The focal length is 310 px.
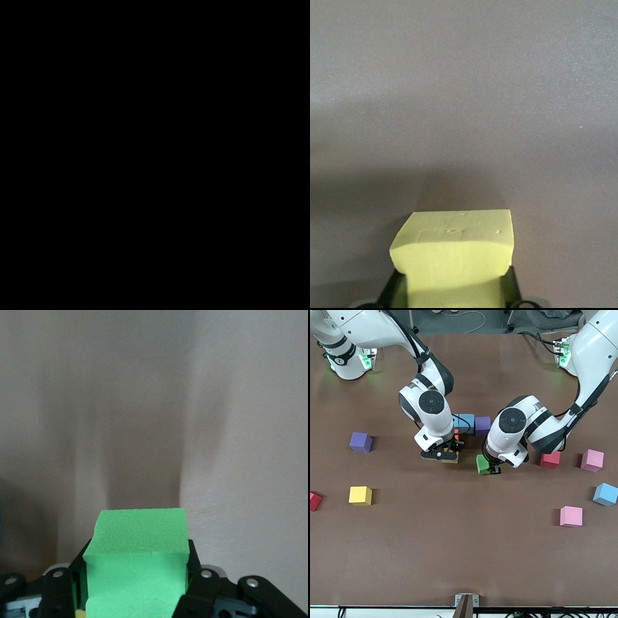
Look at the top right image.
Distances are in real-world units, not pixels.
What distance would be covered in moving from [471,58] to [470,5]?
31 millimetres

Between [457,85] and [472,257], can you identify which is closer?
[472,257]

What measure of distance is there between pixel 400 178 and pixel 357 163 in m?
0.030

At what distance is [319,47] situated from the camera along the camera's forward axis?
0.196m

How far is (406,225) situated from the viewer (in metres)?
0.166

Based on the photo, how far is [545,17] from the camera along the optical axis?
0.183 meters

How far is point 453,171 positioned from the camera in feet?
0.641

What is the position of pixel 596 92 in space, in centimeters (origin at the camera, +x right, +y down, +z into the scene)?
(8.0, -3.7, 18.4)

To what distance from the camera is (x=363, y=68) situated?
0.195 meters

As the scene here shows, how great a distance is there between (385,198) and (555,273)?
0.396 ft

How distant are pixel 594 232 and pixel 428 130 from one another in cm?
12.3

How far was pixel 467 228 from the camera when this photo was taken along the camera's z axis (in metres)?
0.155

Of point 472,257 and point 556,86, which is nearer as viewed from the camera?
point 472,257

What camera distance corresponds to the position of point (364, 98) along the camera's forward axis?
0.197 meters

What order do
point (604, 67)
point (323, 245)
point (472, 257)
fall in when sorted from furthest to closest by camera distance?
point (323, 245), point (604, 67), point (472, 257)

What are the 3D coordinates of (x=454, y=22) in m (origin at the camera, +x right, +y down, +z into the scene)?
(-0.005, -0.079, 0.188)

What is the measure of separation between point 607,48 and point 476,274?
14.8 cm

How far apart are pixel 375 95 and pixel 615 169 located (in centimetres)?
15.5

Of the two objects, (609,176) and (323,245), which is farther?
(323,245)

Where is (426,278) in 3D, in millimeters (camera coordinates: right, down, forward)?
(-18, 58, 142)

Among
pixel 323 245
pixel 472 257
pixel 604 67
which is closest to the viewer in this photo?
pixel 472 257

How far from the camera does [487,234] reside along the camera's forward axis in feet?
0.484

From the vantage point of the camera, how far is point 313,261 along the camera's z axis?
0.690 ft
